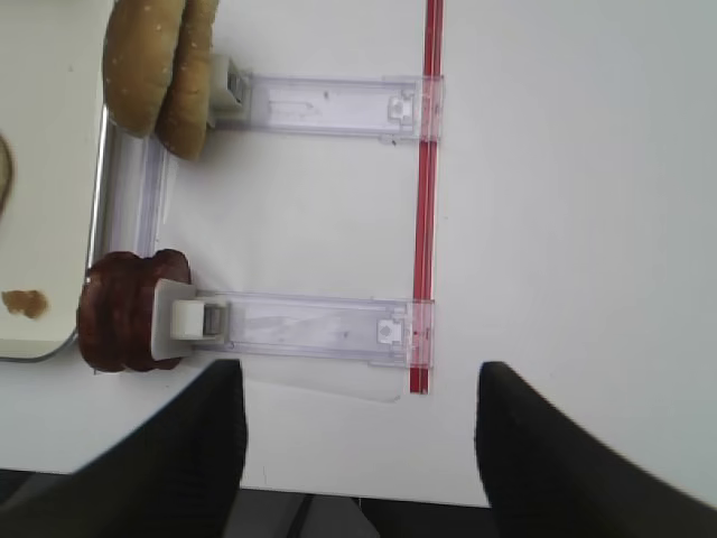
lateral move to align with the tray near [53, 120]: 18.3 cm left.
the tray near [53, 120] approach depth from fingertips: 24.0 cm.
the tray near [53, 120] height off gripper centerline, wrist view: 2.6 cm up.
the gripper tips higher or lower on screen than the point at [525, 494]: Higher.
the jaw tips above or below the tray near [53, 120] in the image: Below.
